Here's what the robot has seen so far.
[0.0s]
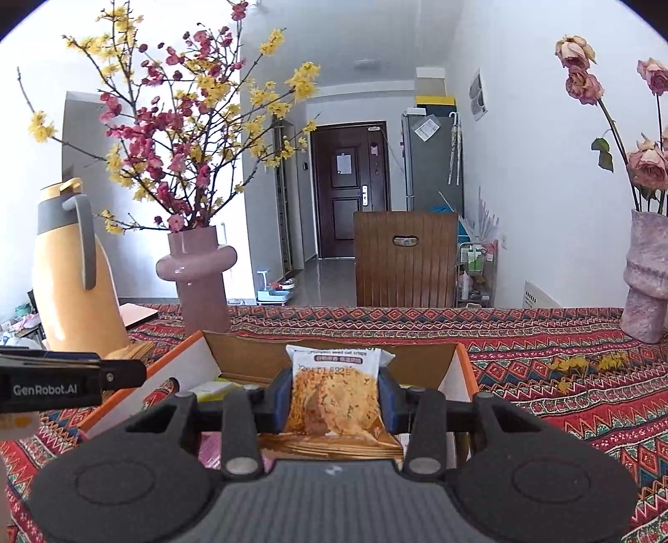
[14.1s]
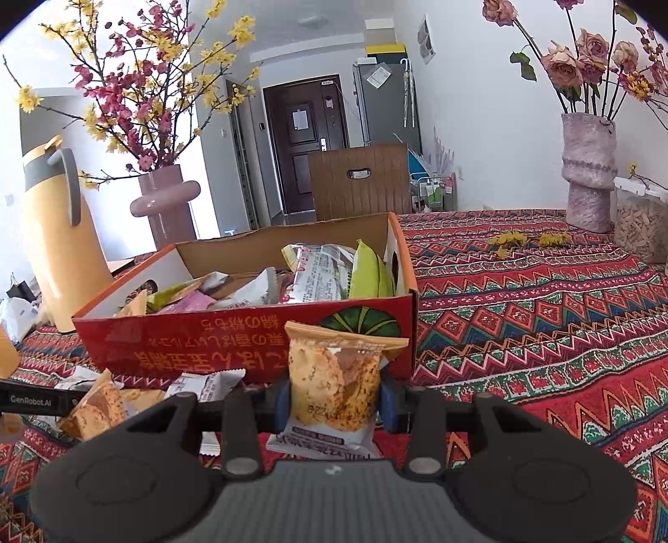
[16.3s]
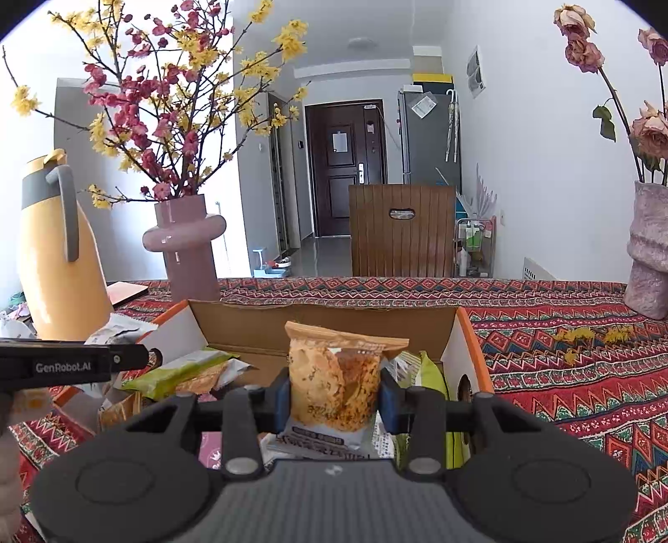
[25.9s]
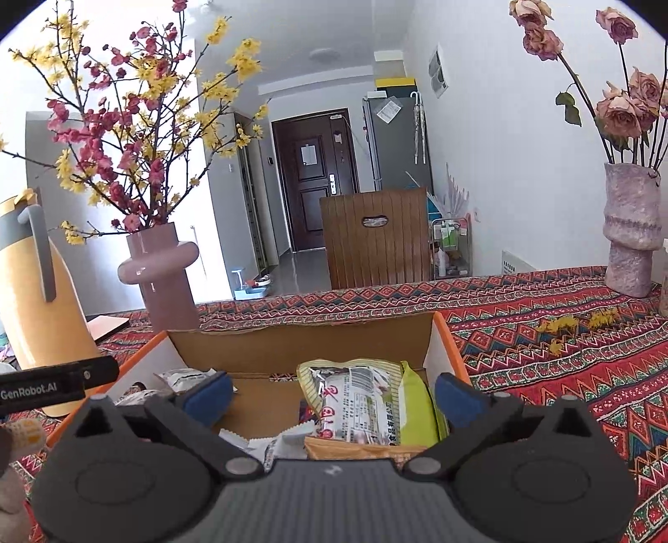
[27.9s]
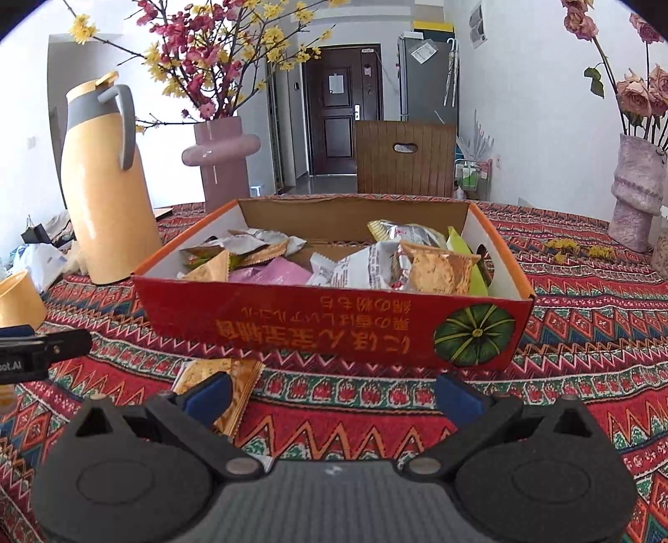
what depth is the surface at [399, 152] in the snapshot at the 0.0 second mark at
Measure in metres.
3.97
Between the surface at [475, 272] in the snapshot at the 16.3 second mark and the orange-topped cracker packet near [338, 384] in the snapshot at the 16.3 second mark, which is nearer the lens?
orange-topped cracker packet near [338, 384] in the snapshot at the 16.3 second mark
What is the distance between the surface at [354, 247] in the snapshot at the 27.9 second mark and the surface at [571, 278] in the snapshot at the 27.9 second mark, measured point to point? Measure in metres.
0.31
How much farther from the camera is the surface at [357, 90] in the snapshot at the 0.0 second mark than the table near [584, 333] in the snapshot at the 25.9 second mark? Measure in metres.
3.29
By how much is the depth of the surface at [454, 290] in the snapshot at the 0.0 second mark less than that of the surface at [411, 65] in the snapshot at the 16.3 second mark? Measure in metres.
2.14
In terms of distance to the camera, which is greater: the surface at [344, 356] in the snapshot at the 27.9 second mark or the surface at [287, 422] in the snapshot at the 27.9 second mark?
surface at [344, 356] in the snapshot at the 27.9 second mark
